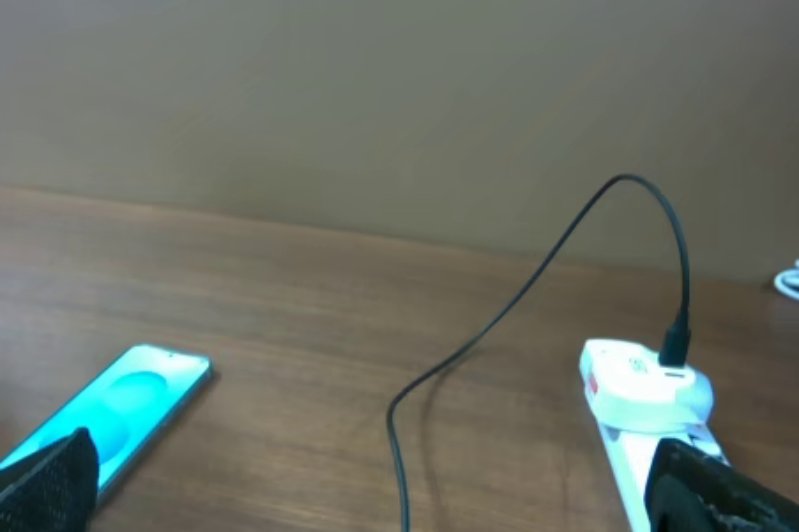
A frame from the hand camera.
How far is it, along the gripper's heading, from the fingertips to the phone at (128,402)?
23 centimeters

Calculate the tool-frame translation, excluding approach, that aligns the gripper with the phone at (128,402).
16 centimeters to the left, then 17 centimeters down

